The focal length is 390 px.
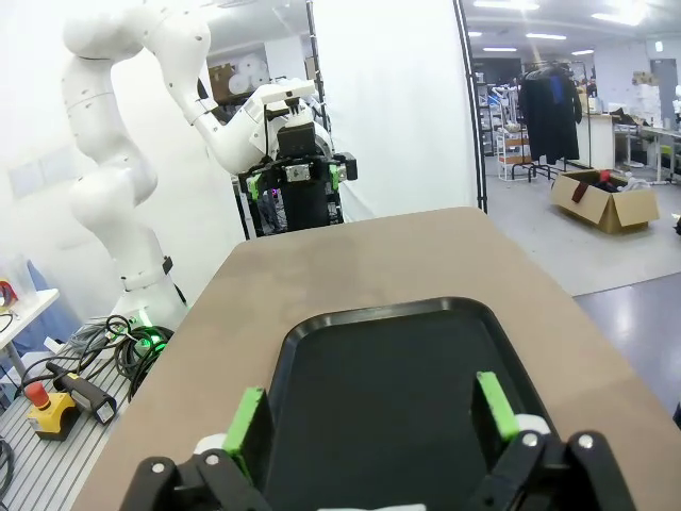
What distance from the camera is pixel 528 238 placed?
2790mm

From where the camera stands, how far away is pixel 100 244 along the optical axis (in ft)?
5.736

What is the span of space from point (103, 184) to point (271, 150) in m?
0.327

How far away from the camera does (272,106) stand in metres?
0.501

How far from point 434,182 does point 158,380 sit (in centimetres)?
220.2

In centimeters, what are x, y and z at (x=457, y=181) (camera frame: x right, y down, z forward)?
(75.1, -55.5, 233.9)

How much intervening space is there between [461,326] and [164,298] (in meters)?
0.595

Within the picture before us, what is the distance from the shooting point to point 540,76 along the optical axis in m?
3.376

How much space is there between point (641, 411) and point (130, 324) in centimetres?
85.7

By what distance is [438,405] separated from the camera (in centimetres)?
34.4

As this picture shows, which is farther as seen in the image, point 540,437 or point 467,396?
point 467,396

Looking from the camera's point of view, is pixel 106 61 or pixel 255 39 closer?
pixel 106 61

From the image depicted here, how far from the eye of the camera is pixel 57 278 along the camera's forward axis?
6.007ft

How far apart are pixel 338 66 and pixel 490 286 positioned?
6.913 feet

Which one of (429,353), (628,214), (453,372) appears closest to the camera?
(453,372)

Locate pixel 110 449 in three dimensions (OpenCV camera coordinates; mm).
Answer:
(-259, 205, 337)

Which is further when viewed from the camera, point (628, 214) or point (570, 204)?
point (570, 204)

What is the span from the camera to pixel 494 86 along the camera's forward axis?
4.925m

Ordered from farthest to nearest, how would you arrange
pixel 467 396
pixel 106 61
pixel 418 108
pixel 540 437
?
pixel 418 108 > pixel 106 61 > pixel 467 396 > pixel 540 437

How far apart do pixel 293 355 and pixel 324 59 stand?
7.325 ft

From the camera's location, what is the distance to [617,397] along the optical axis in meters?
0.289

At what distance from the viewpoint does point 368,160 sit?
2.360 meters

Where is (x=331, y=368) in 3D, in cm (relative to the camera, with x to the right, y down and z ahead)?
(-1.1, 11.6, 42.4)
